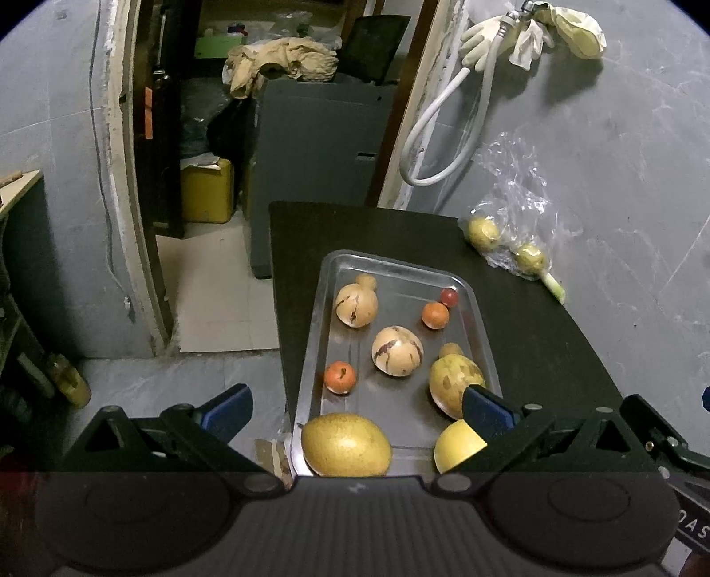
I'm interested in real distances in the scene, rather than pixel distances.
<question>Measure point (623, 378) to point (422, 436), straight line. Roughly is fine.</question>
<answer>15 in</answer>
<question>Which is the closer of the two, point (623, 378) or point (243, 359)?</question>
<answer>point (623, 378)</answer>
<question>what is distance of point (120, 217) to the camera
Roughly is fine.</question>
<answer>26 in</answer>
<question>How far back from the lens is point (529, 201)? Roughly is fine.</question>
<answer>18 in</answer>
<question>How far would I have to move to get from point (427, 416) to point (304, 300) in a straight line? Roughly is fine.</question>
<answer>7 in</answer>
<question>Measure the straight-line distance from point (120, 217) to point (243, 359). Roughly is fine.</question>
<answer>27 in</answer>
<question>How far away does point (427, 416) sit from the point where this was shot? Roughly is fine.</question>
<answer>12 in</answer>
